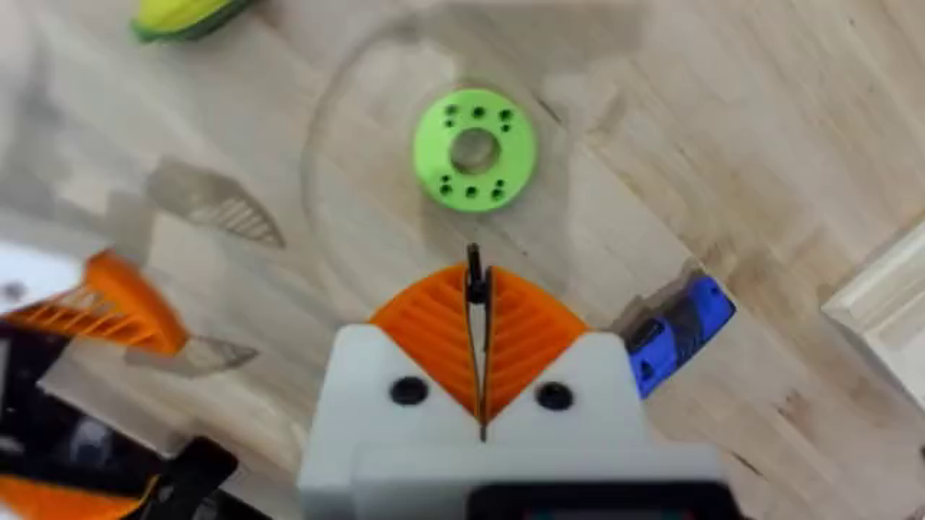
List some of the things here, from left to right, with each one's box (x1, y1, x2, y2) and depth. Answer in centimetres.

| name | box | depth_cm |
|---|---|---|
| green plastic ring | [413, 88, 538, 212] | 38.8 |
| blue tool | [626, 276, 736, 399] | 42.7 |

